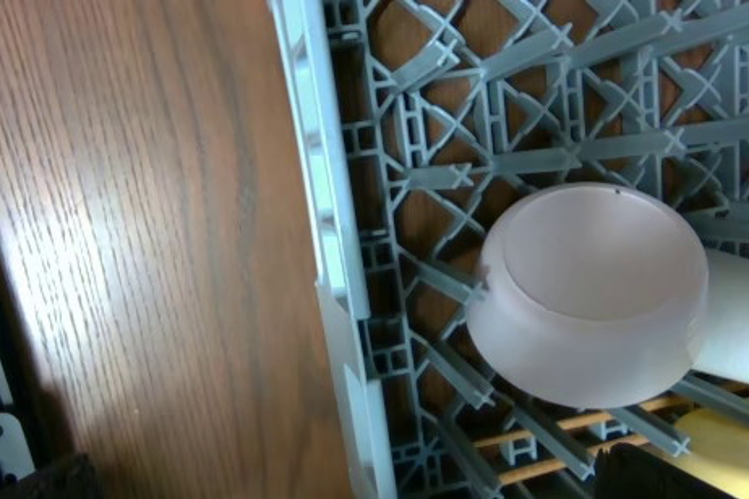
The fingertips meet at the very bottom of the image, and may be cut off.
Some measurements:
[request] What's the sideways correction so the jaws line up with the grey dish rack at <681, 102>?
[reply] 0.210 m to the right
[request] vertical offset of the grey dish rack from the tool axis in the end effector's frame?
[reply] 0.036 m up
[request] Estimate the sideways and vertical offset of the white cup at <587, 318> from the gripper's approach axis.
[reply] 0.107 m to the right, 0.037 m down
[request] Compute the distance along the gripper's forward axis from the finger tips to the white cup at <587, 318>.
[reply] 0.128 m
